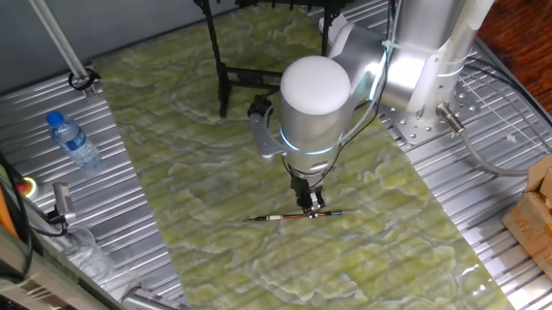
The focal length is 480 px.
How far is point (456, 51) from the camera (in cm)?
101.4
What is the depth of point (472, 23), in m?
0.943
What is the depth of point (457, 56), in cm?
102.9
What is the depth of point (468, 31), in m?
0.967
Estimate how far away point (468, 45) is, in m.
1.018
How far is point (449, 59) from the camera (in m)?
1.033
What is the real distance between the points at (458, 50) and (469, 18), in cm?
9.3
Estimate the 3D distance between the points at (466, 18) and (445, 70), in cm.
15.2
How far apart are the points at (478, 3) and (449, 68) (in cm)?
19.2
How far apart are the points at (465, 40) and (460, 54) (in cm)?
3.9
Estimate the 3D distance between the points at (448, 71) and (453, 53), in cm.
5.9
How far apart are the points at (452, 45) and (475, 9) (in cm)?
10.9
